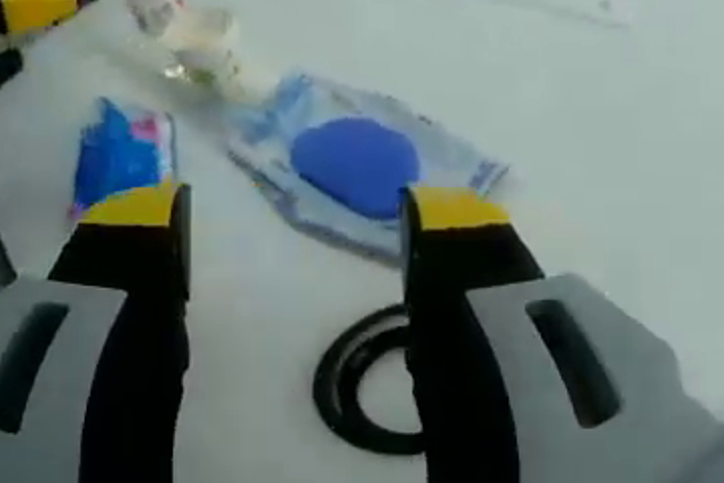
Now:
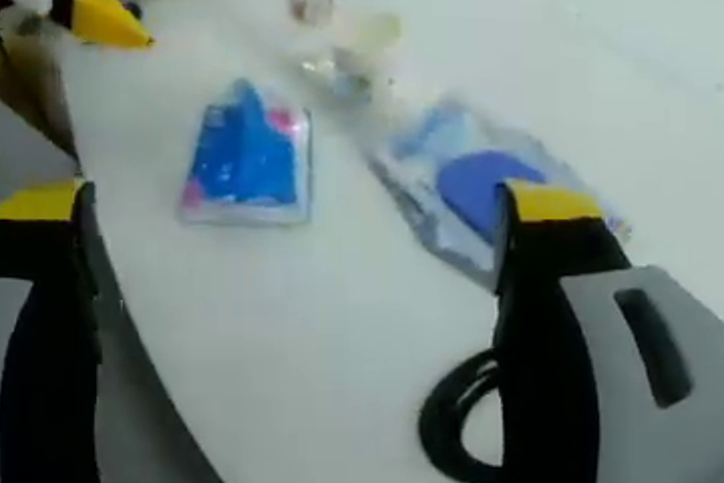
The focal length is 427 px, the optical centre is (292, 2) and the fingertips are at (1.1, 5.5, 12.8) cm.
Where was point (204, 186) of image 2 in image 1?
[83, 202]
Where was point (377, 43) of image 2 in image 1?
[208, 39]
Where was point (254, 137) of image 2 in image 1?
[120, 149]
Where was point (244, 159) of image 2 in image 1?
[112, 171]
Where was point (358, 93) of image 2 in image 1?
[209, 89]
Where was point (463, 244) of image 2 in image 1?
[323, 214]
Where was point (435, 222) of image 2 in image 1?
[293, 198]
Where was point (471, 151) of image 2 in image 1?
[324, 123]
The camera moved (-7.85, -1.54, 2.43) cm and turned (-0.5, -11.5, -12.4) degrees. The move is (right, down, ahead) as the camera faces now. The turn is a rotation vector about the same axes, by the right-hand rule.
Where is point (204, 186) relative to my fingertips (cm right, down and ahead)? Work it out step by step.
Same point in image 1: (83, 202)
Lens distortion: too large to triangulate
Depth ≈ 32.2 cm
Right of the camera ≈ -7.2 cm
Down from the camera ≈ 15.1 cm
From the fingertips = (right, down, depth) - fingertips = (-7.2, 15.1, 32.2) - (1.1, 5.5, 12.8) = (-8.3, 9.6, 19.4) cm
Would the fingertips close on that exact spot? no
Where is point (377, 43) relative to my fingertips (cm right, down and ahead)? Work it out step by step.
Same point in image 1: (208, 39)
Lens distortion: small
Without the rotation = (208, 39) rotated by (0.5, 11.5, 12.4) degrees = (289, 25)
Shift in x = 289 - 377 = -88 px
Pixels from centre = 289 - 292 = -3 px
Depth = (focal length × move right - pixels from centre × move ahead) / shift = (427 × (-7.85) - (-3) × 2.43) / (-88) = (-3351.95 - (-7.29)) / (-88) = -3344.66 / (-88) = 38.0 cm
Right of the camera = (x - centre x) × depth / focal length = (377 - 292) × 38.0 / 427 = 7.6 cm
Down from the camera = (y - centre y) × depth / focal length = (43 - 2) × 38.0 / 427 = 3.6 cm
From the fingertips = (right, down, depth) - fingertips = (7.6, 3.6, 38.0) - (1.1, 5.5, 12.8) = (6.5, -1.9, 25.2) cm
Would the fingertips close on that exact spot? no
